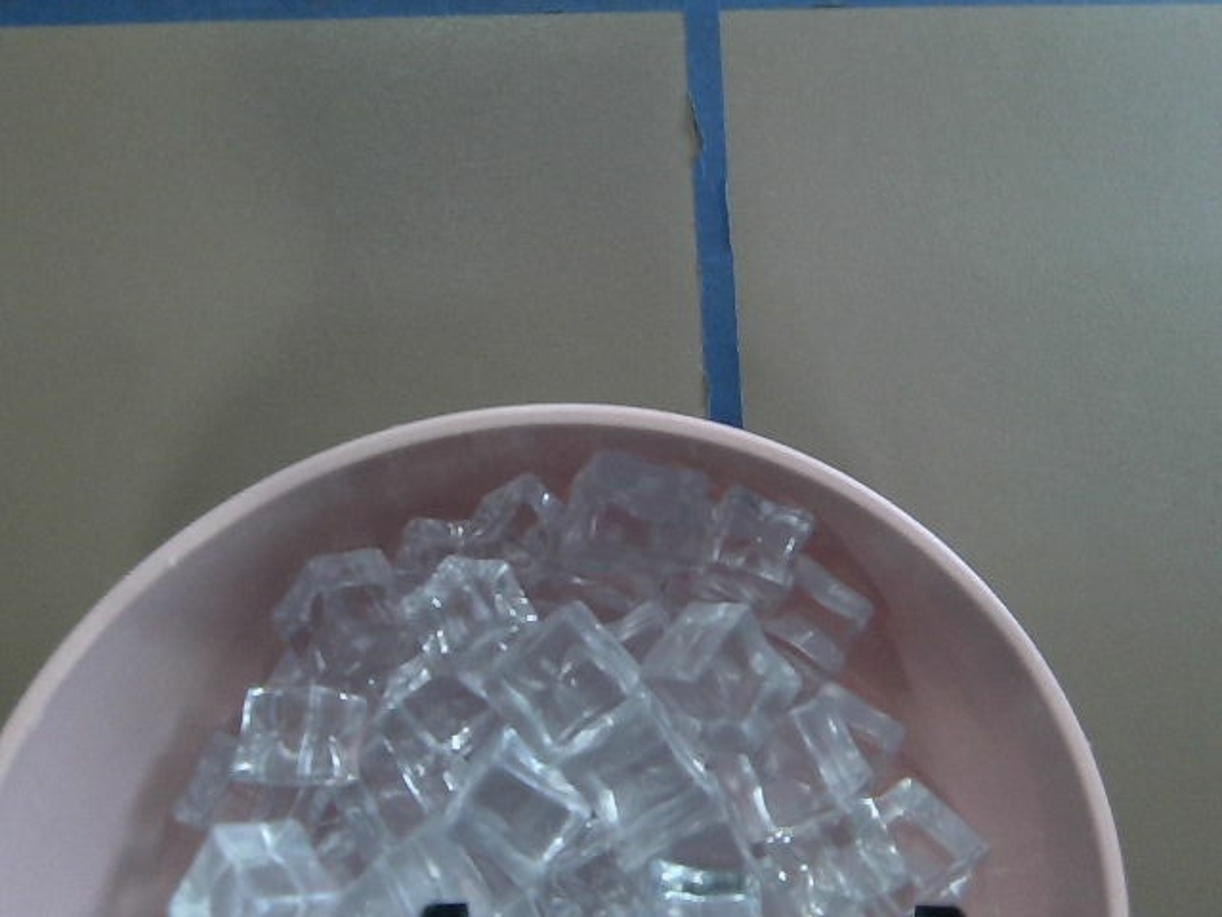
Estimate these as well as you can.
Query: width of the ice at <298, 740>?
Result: The span of the ice at <298, 740> from edge to edge is 2.4 cm.
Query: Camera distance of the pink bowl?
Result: The distance between the lens and the pink bowl is 16.4 cm.
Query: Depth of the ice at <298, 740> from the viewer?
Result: In camera coordinates, the ice at <298, 740> has a depth of 18.1 cm.
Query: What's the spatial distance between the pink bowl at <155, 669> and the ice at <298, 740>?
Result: Between the pink bowl at <155, 669> and the ice at <298, 740>, the distance is 3.3 cm.
